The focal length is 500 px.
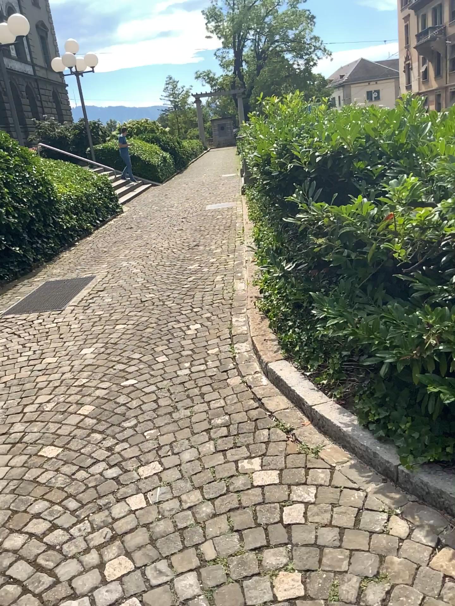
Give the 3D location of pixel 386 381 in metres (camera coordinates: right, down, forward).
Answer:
(0.71, 0.38, 2.24)

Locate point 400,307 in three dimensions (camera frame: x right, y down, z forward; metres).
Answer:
(0.72, 0.05, 2.08)

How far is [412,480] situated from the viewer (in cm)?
198

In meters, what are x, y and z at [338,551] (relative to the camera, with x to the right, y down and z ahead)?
(0.38, 0.87, 1.72)

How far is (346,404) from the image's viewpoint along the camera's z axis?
8.12ft

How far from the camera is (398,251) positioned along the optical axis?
7.10ft

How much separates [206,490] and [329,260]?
52.0 inches

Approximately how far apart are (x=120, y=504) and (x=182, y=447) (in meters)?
0.43

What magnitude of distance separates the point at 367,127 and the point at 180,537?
2.07 meters

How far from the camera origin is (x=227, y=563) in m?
1.73

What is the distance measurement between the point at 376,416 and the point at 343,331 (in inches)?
16.0

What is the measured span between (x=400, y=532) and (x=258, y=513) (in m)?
0.52

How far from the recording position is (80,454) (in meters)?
2.51

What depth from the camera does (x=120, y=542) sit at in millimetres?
1915

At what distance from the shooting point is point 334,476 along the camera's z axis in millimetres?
2094

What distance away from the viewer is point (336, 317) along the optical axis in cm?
236

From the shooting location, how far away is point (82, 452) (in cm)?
253
